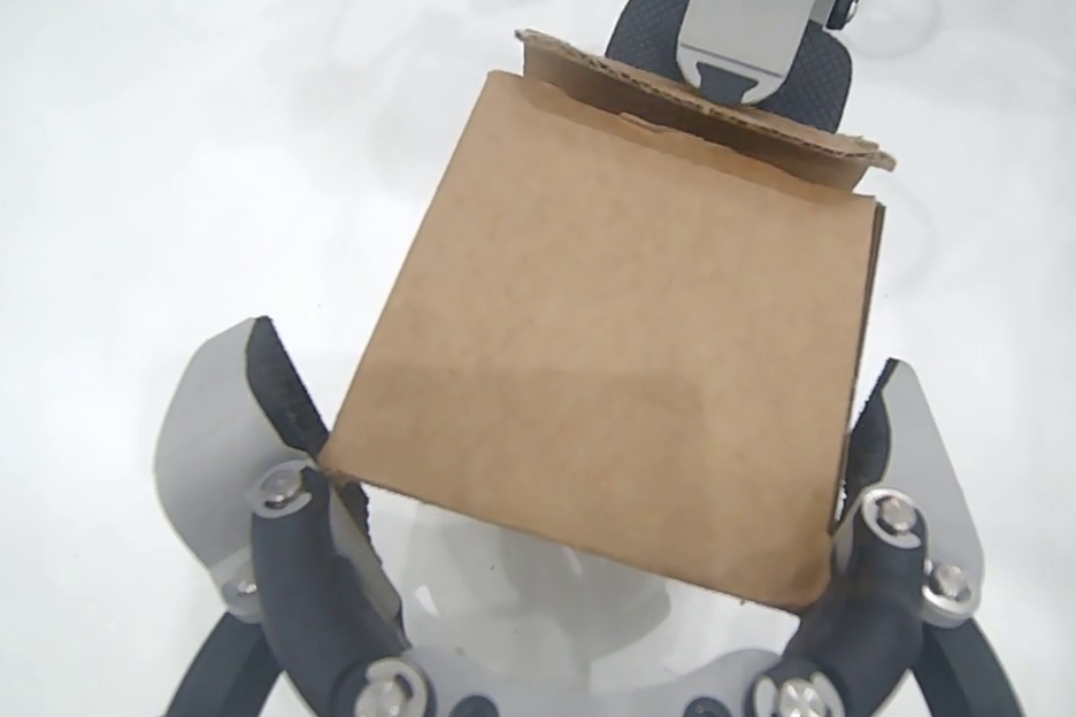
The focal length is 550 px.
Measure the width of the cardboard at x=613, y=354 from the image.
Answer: Around 8.2 cm
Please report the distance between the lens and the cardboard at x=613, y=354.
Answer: Around 9.0 cm
